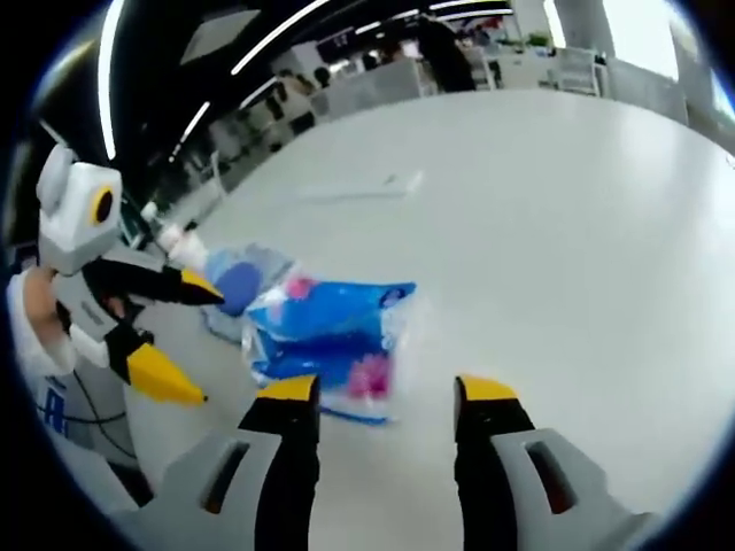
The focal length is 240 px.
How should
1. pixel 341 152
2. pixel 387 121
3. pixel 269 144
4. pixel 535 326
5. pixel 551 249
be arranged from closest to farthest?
1. pixel 535 326
2. pixel 551 249
3. pixel 341 152
4. pixel 387 121
5. pixel 269 144

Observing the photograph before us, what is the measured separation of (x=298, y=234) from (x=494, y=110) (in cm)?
46.5

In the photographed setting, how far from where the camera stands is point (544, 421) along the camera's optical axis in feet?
0.30

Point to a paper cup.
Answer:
[178,243]

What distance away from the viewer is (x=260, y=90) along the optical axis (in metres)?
2.79

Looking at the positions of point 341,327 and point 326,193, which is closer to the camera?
point 341,327

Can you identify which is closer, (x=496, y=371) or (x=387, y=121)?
(x=496, y=371)

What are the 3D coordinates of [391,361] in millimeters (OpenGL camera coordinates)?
(7, -58, -144)

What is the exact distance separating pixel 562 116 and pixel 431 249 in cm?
43.9

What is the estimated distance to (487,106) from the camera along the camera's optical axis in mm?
430

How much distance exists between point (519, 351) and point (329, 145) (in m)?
0.64

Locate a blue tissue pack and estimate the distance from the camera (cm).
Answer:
(325, 335), 15.2 cm

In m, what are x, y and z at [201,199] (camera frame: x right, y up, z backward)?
(-1.517, 0.587, -1.592)

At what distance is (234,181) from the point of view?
352.0cm

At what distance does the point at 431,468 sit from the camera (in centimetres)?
10.0

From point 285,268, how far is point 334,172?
0.807ft

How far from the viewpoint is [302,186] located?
43.1 cm

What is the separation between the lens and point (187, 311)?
12.22 inches

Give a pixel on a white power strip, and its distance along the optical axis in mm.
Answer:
[356, 185], 343 mm

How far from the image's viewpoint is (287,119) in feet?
9.16
